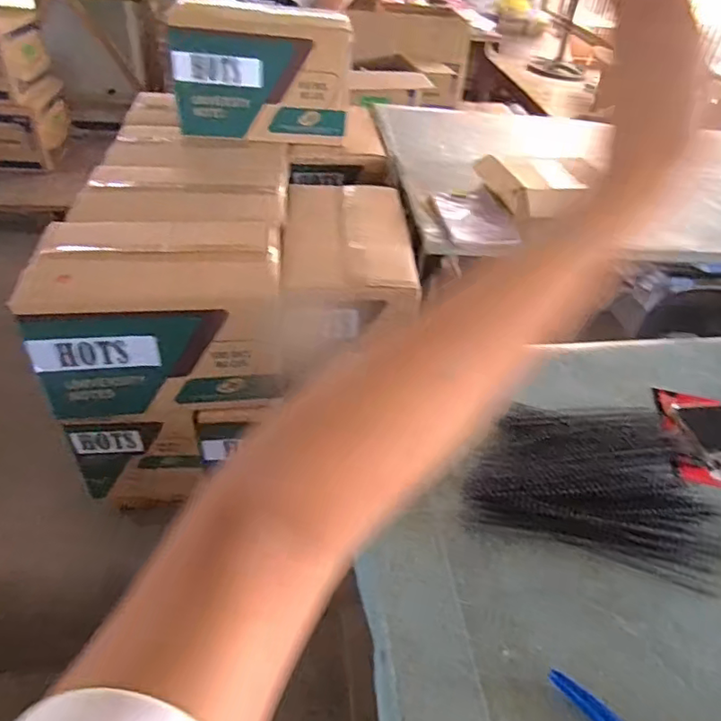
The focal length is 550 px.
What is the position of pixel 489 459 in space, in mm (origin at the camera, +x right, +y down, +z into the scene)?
(138, 103, 596)

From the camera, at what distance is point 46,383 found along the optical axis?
45.42 inches

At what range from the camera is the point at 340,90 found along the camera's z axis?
149.8cm

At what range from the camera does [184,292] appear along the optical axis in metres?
1.090

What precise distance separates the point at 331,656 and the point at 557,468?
0.486m

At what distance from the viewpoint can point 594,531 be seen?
0.553 meters

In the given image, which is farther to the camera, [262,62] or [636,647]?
[262,62]

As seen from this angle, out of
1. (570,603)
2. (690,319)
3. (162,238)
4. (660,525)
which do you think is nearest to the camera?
(570,603)

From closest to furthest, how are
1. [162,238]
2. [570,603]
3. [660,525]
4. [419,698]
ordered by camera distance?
[419,698]
[570,603]
[660,525]
[162,238]

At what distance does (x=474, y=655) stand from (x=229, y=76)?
145.3cm

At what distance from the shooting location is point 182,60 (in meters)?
1.383

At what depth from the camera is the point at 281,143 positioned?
153.3cm

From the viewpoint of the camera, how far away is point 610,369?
2.415 ft

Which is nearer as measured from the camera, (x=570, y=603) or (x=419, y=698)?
(x=419, y=698)

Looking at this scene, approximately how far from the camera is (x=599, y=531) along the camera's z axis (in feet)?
1.816

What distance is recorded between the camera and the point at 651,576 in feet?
1.725

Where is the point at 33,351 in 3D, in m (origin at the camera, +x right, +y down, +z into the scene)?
(-0.590, -0.021, 1.046)

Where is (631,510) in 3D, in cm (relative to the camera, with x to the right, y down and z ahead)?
(27.8, 15.1, 56.5)

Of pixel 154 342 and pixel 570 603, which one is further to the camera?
pixel 154 342

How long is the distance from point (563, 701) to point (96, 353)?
3.105 feet

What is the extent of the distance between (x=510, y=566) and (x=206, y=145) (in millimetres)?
1393

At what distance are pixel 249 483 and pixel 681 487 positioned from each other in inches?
20.67

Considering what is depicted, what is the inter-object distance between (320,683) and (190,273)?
2.402 ft
